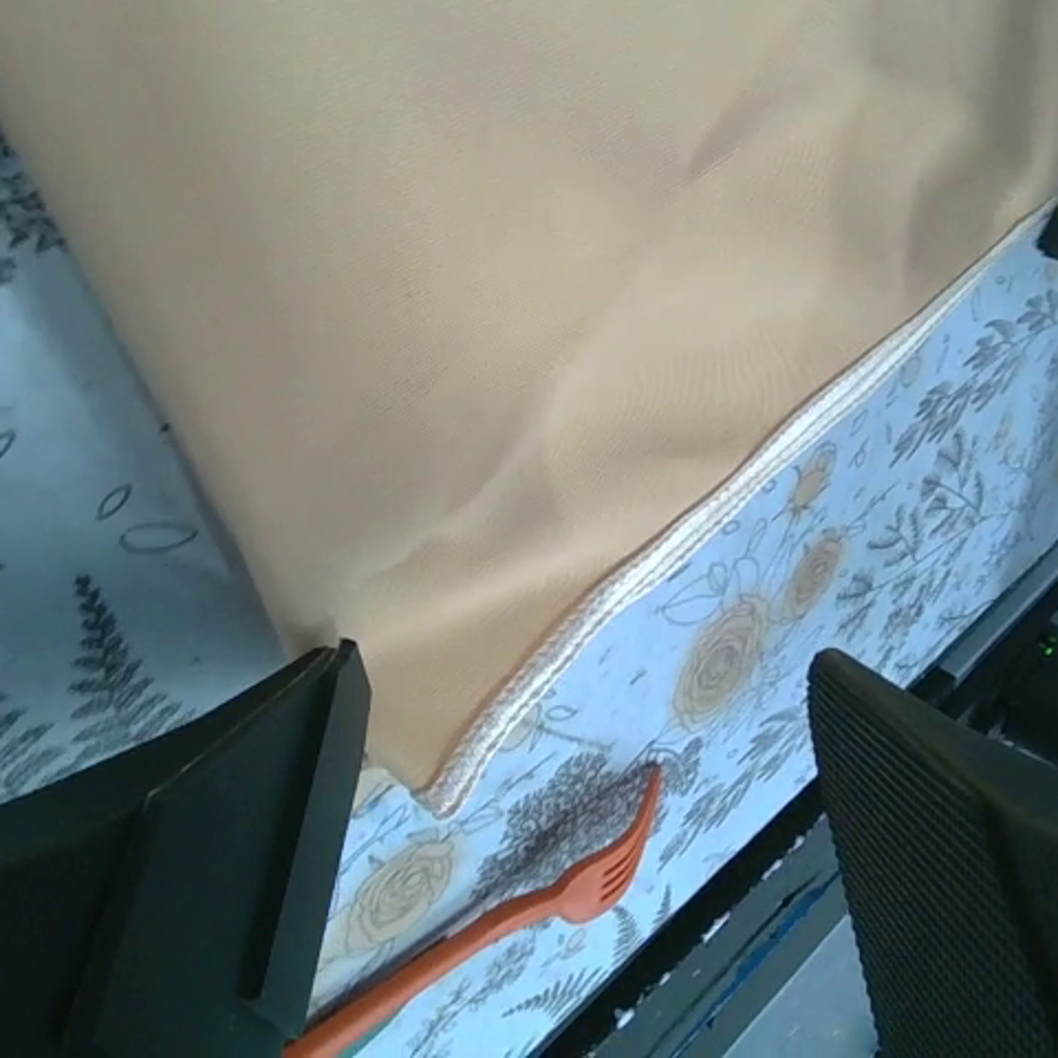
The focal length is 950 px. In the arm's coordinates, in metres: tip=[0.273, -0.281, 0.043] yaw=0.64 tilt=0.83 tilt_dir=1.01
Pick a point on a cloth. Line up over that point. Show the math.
Cloth: at (494, 243)
Spot straight below the gripper: (464, 582)
Offset right in the image ~ 0.011 m
Offset up in the image ~ 0.057 m
Image right, in the arm's axes = (cos(yaw), sin(yaw)) = (cos(0.64), sin(0.64)) = (0.802, 0.597)
Image up, in the arm's axes = (-sin(yaw), cos(yaw)) = (-0.597, 0.802)
Move = offset right * image right + offset up * image up = 0.011 * (0.802, 0.597) + 0.057 * (-0.597, 0.802) = (-0.025, 0.052) m
New position = tip + move = (0.273, -0.281) + (-0.025, 0.052) = (0.248, -0.229) m
Distance to move = sqrt((-0.025)**2 + 0.052**2) = 0.058 m
Lined up before moving (within 0.02 m)? 0.058 >= 0.02, so no
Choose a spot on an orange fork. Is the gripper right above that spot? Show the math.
Orange fork: at (591, 887)
Spot straight below the gripper: (464, 582)
Offset right in the image ~ 0.023 m
Offset up in the image ~ -0.100 m
Image right, in the arm's axes = (cos(yaw), sin(yaw)) = (cos(0.64), sin(0.64)) = (0.802, 0.597)
Image up, in the arm's axes = (-sin(yaw), cos(yaw)) = (-0.597, 0.802)
Move = offset right * image right + offset up * image up = 0.023 * (0.802, 0.597) + (-0.100) * (-0.597, 0.802) = (0.078, -0.066) m
New position = tip + move = (0.273, -0.281) + (0.078, -0.066) = (0.351, -0.347) m
Distance to move = sqrt(0.078**2 + (-0.066)**2) = 0.102 m
Lined up (within 0.02 m)? 0.102 >= 0.02, so no
